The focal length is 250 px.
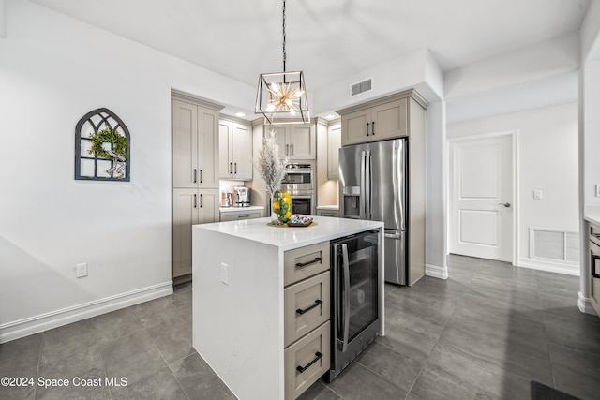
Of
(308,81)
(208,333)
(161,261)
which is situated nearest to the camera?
(208,333)

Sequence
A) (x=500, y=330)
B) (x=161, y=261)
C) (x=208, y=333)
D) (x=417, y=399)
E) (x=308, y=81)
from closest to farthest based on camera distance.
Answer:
(x=417, y=399) < (x=208, y=333) < (x=500, y=330) < (x=161, y=261) < (x=308, y=81)

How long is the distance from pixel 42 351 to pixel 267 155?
2.20 metres

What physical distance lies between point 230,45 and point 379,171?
229 cm

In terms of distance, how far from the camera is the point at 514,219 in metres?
3.88

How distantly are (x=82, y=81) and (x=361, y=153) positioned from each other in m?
3.07

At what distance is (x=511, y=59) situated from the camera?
9.32 ft

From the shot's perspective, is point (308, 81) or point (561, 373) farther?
point (308, 81)

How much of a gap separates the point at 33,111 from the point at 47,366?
198 centimetres

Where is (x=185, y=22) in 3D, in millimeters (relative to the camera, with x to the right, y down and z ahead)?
(-1093, -1696, 2377)

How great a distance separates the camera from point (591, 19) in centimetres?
211

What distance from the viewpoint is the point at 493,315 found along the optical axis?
2.34m

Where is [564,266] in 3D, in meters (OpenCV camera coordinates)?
(3.70, 0.93, 3.49)

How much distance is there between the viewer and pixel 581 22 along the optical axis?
237cm

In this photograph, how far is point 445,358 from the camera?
1.74 m

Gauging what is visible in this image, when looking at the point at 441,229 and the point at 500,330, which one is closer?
the point at 500,330

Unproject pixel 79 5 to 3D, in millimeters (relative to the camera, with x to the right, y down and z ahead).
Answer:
(-1895, -1674, 2143)

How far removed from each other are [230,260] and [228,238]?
131 mm

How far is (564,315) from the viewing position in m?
2.32

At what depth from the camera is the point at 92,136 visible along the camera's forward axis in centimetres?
236

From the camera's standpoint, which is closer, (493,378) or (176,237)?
(493,378)

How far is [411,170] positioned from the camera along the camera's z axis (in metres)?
3.07

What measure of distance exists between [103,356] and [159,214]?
1.44 m
